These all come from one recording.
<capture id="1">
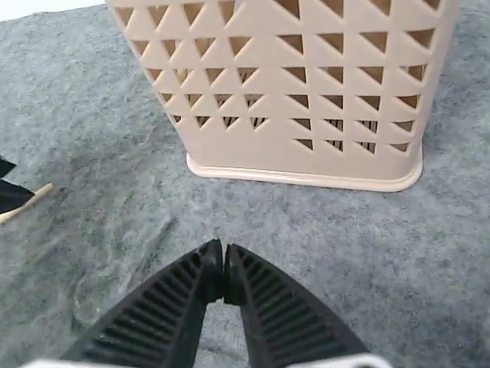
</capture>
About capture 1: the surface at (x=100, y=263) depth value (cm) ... 21.6
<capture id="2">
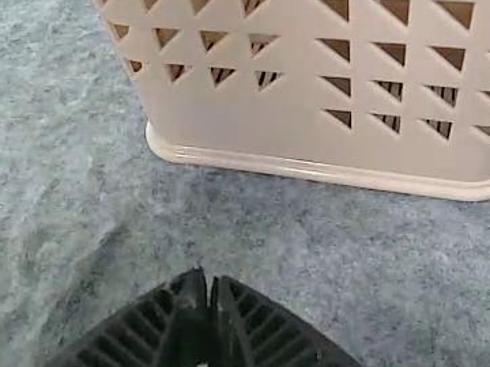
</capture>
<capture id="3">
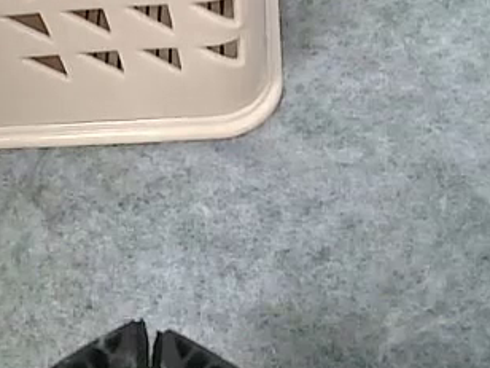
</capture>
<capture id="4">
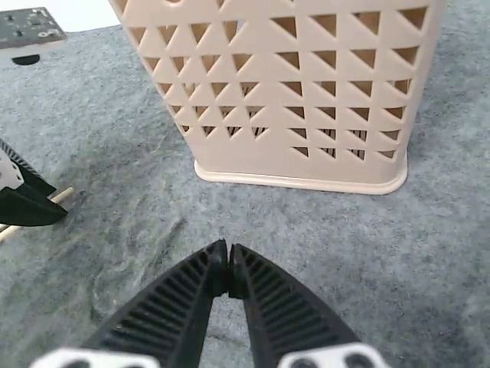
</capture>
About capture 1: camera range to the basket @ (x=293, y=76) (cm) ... 16.2
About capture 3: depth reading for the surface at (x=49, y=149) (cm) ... 21.2
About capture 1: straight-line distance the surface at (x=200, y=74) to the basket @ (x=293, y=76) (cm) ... 4.3
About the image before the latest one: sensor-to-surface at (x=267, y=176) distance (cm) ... 20.2
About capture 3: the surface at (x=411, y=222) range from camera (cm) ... 19.1
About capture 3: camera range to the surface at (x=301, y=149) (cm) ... 20.5
